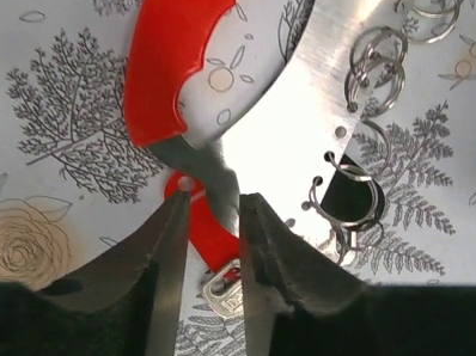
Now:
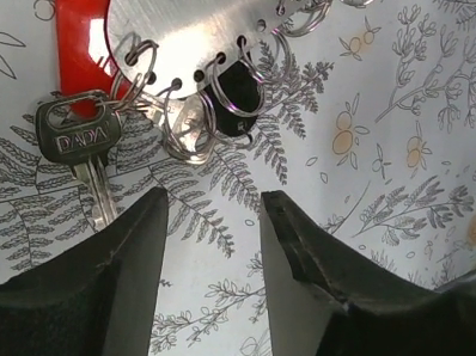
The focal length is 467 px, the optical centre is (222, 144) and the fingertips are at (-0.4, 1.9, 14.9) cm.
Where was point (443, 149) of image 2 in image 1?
out of view
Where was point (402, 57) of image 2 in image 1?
out of view
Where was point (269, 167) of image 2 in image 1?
[427, 228]
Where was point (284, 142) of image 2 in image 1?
[430, 199]
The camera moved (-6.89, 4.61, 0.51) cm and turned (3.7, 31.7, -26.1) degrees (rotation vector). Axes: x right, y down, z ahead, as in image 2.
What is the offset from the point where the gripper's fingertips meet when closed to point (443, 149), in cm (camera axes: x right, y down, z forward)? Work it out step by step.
In image 1: out of view, so can't triangulate
Estimated depth: about 26.1 cm
Right of the camera = (x - centre x) * depth / focal length = (443 - 222) * 26.1 / 467 = 12.4 cm
Down from the camera = (y - centre y) * depth / focal length = (149 - 144) * 26.1 / 467 = 0.3 cm
From the fingertips = (right, down, depth) - fingertips = (12.4, 0.3, 26.1) - (-0.4, 1.9, 14.9) = (12.8, -1.6, 11.2) cm
Between the fingers? no
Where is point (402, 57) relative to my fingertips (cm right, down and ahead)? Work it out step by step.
In image 1: out of view, so can't triangulate
Estimated depth: about 22.1 cm
Right of the camera = (x - centre x) * depth / focal length = (402 - 222) * 22.1 / 467 = 8.5 cm
Down from the camera = (y - centre y) * depth / focal length = (57 - 144) * 22.1 / 467 = -4.1 cm
From the fingertips = (right, down, depth) - fingertips = (8.5, -4.1, 22.1) - (-0.4, 1.9, 14.9) = (8.9, -6.0, 7.2) cm
Between the fingers? no
